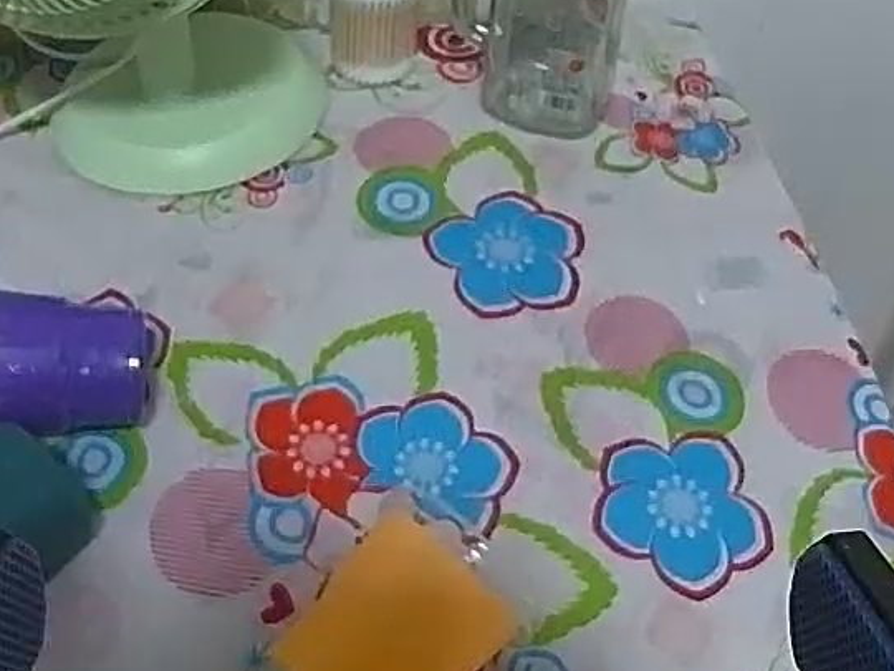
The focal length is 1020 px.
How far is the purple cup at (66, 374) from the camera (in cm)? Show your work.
True size ≈ 5.8 cm
Opposite edges: (61, 433), (73, 301)
Size in pixels = √((73 - 61)² + (433 - 301)²) = 133 px
Depth = focal length · true size / size in pixels = 1020 · 5.8 / 133 = 44.5 cm
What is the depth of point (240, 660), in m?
0.377
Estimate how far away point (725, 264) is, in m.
0.538
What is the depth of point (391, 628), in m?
0.333
